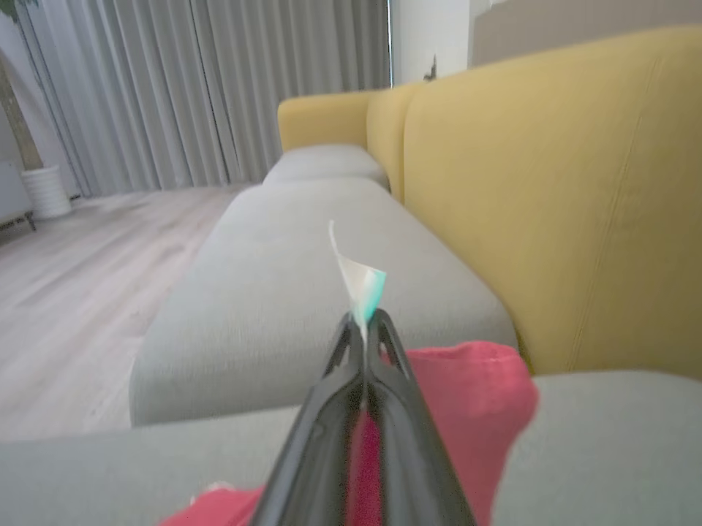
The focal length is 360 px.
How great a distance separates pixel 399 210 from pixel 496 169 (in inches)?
15.13

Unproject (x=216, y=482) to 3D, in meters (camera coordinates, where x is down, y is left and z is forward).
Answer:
(0.161, 0.099, 0.252)

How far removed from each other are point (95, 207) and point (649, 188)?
356.7 cm

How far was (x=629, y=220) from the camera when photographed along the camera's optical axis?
0.38 metres

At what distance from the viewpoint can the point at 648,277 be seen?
1.293 feet

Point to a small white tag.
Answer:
(353, 270)

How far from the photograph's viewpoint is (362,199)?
1.08 meters

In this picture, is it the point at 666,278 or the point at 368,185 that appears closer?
the point at 666,278

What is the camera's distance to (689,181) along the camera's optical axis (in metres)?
0.35

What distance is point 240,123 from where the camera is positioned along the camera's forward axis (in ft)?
10.79

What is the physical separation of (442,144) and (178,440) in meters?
0.85

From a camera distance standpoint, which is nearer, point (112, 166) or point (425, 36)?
point (425, 36)

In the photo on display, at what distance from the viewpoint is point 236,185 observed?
337.6cm

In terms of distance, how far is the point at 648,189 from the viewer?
1.194ft

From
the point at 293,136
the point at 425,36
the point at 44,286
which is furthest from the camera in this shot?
the point at 293,136

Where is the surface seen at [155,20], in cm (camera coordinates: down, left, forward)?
(-191.8, 154.7, 297.5)

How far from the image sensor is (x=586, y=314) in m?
0.43

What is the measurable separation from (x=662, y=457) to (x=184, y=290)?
0.65 m
